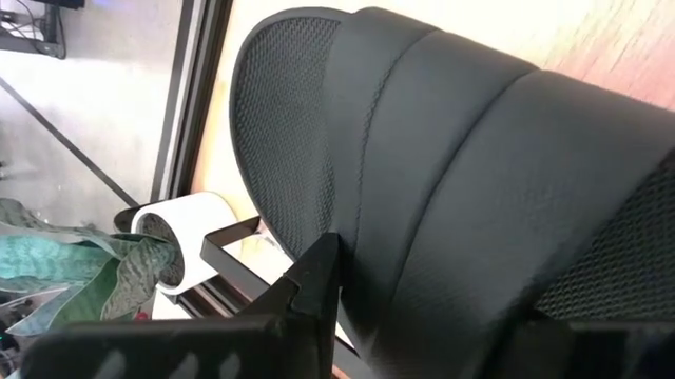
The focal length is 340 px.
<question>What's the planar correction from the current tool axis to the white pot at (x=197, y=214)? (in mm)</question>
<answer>162mm to the left, 89mm down</answer>
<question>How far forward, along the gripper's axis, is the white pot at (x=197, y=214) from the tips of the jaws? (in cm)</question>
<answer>about 23.5cm</answer>
